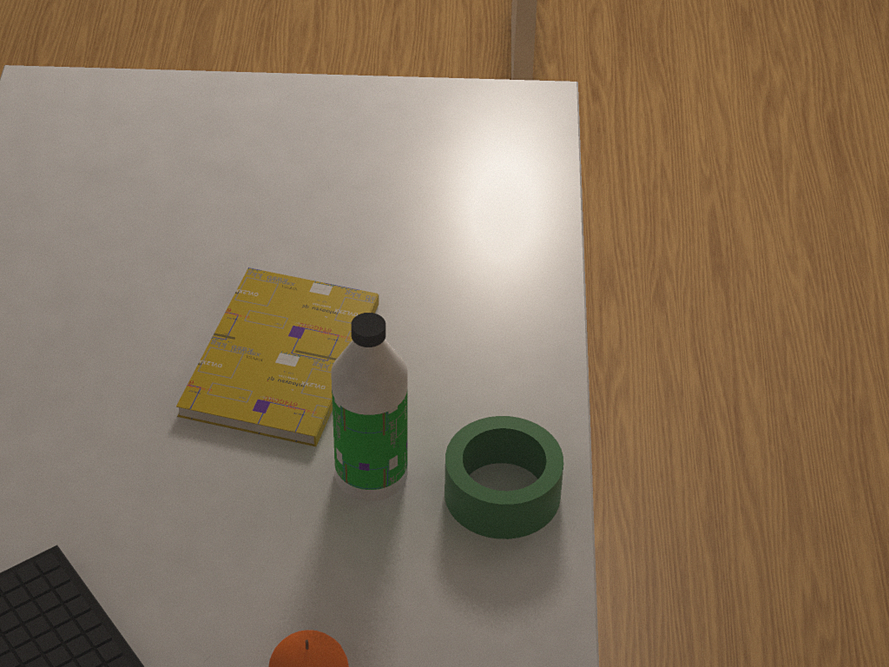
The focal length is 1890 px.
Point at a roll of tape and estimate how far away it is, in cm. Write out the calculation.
Pixel: (497, 505)
Edge pixels: (503, 416), (503, 538)
Size in the image = 538 - 416 = 122 px
True size ~ 11.6 cm
Depth = focal length * true size / size in the image = 1890 * 11.6 / 122 = 179.7 cm
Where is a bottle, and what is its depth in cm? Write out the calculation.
Pixel: (370, 412)
Edge pixels: (332, 406), (406, 406)
Size in the image = 406 - 332 = 74 px
True size ~ 6.5 cm
Depth = focal length * true size / size in the image = 1890 * 6.5 / 74 = 166.0 cm
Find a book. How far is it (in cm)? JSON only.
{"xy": [275, 357], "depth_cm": 184.6}
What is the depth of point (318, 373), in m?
1.83
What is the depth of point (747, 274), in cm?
293.9
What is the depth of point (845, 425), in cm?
271.2
